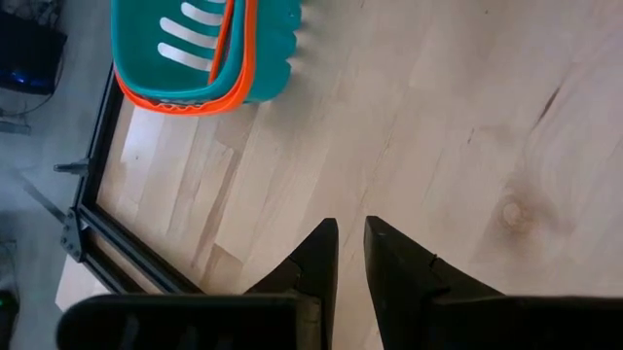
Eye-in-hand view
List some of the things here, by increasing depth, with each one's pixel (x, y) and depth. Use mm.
teal plastic basket: [277, 19]; 265 mm
teal plastic basket: [142, 30]; 305 mm
black metal frame: [87, 219]; 443 mm
black electronic device: [30, 52]; 2183 mm

